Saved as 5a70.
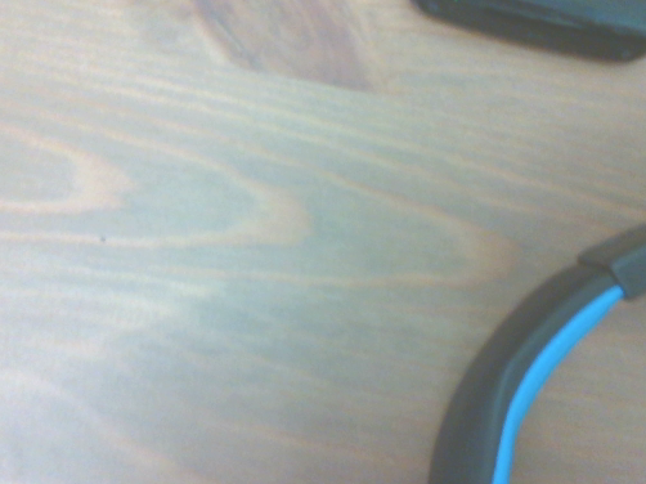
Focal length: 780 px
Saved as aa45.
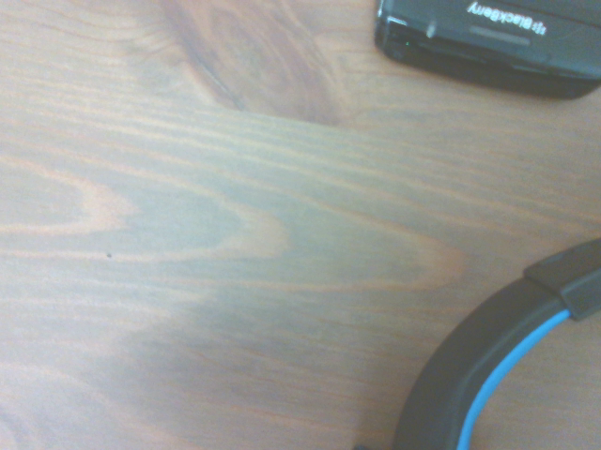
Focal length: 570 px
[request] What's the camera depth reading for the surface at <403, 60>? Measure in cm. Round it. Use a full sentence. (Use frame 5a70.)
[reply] The distance from the camera to the surface at <403, 60> comes out to 17 centimetres.
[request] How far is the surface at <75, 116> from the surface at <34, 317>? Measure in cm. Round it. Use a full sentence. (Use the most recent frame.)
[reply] The estimated distance from the surface at <34, 317> to the surface at <75, 116> is 5 centimetres.
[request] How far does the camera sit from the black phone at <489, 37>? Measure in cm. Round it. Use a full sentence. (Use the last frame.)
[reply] In camera coordinates, the black phone at <489, 37> has a depth of 13 centimetres.
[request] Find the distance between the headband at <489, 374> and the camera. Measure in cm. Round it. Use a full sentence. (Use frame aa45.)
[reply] The headband at <489, 374> has a depth from the camera of 12 centimetres.
